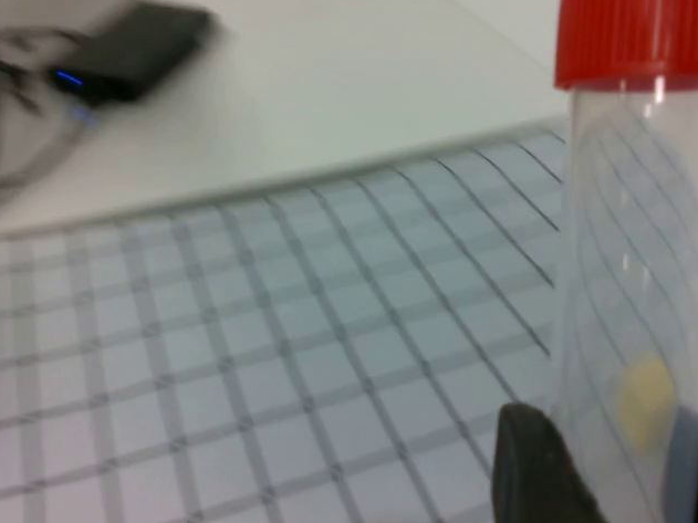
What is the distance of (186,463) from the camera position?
0.31m

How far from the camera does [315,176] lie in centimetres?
47.0

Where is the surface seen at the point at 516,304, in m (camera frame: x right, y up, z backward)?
(0.093, -0.024, -0.374)

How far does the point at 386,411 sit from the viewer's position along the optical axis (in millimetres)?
324

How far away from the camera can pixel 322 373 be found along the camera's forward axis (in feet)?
1.13

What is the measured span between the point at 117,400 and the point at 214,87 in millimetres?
307

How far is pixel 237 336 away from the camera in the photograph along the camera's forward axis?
36.5 centimetres

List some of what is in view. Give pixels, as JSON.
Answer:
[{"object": "tube", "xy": [626, 273]}]

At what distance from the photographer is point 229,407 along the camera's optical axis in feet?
1.08

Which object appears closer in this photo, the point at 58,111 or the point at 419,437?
the point at 419,437

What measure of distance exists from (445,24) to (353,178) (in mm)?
237

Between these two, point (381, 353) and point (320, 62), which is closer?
point (381, 353)

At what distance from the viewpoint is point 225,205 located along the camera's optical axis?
45.4 centimetres

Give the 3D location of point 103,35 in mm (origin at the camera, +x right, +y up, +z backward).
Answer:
(-206, 190, -565)

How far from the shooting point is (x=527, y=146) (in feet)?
1.61

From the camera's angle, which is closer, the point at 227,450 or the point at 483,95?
the point at 227,450

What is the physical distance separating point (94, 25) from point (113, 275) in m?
0.29

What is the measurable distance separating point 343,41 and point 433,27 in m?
0.08
